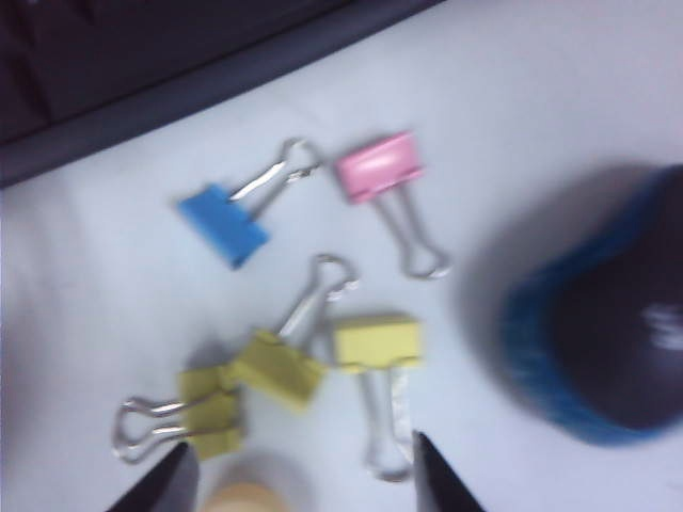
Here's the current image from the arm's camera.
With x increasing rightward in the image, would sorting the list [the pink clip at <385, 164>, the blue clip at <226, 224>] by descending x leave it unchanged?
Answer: yes
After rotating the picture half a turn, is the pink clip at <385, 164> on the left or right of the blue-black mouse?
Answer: right
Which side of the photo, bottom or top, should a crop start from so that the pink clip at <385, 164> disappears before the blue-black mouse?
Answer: top
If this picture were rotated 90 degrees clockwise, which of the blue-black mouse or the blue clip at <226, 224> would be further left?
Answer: the blue-black mouse
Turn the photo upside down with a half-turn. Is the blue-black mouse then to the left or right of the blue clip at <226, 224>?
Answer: left
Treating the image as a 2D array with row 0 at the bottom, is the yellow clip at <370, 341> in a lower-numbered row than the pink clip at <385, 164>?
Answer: yes
